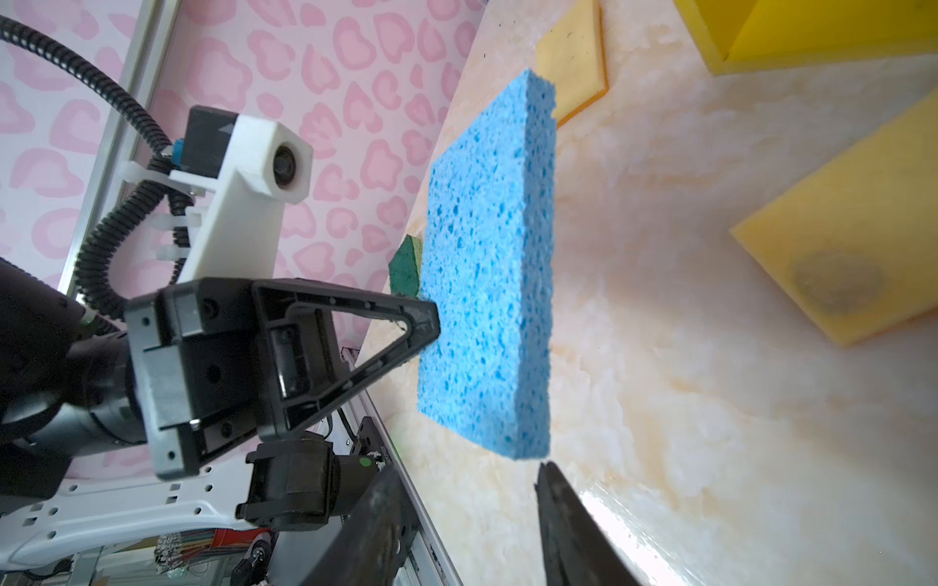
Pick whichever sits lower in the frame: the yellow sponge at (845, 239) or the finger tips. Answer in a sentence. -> In the frame, the finger tips appear lower than the yellow sponge at (845, 239).
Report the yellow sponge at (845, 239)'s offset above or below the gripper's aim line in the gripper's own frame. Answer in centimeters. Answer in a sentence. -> In the gripper's frame, the vertical correction needed to align with the yellow sponge at (845, 239) is 4.3 centimeters up.
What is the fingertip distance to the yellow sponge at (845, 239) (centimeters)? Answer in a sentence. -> The distance from the fingertips to the yellow sponge at (845, 239) is 19.3 centimeters.
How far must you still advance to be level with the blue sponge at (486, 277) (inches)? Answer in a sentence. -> The blue sponge at (486, 277) lies ahead of the gripper tips, along the gripper axis, by 1.9 inches.
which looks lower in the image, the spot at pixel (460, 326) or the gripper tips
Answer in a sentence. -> In the image, the gripper tips appear lower than the spot at pixel (460, 326).
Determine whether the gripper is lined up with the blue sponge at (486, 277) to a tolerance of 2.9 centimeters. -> no
